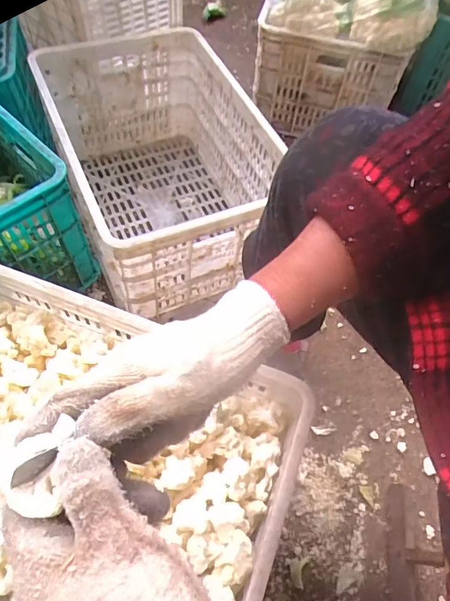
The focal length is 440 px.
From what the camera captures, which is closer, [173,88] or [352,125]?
[173,88]

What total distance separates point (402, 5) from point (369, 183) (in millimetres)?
876

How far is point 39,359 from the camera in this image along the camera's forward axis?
58.7 centimetres

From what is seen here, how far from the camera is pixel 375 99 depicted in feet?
3.690

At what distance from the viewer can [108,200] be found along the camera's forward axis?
101.9 centimetres

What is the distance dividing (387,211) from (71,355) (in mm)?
426

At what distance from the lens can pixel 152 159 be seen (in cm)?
110.5

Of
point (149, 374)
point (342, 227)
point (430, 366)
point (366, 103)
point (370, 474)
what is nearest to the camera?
point (149, 374)

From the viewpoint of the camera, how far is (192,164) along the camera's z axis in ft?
3.620

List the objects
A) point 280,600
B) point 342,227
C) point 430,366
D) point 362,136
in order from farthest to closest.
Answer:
1. point 362,136
2. point 280,600
3. point 430,366
4. point 342,227

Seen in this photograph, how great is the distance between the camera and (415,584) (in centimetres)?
64.7

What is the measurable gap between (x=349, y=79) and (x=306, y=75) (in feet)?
0.346

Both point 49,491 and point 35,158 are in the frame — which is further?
point 35,158

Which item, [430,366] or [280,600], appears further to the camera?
[280,600]

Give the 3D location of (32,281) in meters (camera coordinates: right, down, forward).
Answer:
(-0.256, -0.025, 0.582)

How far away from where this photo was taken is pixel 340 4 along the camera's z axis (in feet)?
3.434

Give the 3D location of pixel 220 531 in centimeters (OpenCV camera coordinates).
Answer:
(-0.4, 24.6, 46.7)

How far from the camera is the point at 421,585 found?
2.110ft

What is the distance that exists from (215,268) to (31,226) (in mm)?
319

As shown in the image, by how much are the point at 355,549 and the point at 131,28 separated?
114.0 cm

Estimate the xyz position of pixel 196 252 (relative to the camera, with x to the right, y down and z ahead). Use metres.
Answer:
(-0.047, -0.079, 0.727)

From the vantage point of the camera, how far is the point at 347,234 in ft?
0.960

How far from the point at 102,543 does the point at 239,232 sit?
57.8 centimetres
